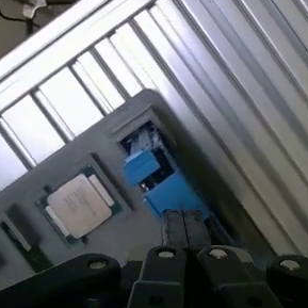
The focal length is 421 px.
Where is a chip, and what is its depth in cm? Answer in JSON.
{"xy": [82, 206], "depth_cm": 33.2}
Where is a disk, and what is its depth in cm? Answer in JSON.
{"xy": [148, 165], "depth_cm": 18.3}
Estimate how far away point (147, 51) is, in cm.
34.6
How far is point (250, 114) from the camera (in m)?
0.347
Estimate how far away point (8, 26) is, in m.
1.175
